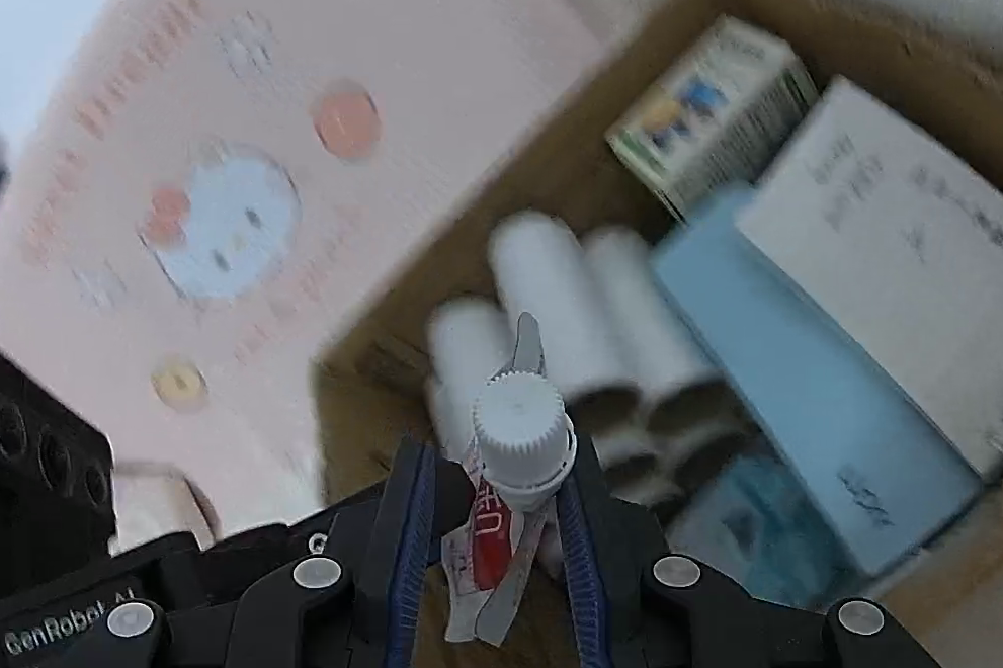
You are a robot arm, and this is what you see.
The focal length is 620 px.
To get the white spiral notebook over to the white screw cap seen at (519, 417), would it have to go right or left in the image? left
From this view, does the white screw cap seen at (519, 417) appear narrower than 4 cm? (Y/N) Y
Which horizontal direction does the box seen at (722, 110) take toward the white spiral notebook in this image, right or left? right
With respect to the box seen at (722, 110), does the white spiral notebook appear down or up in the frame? down
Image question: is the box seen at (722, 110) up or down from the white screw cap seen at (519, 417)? up
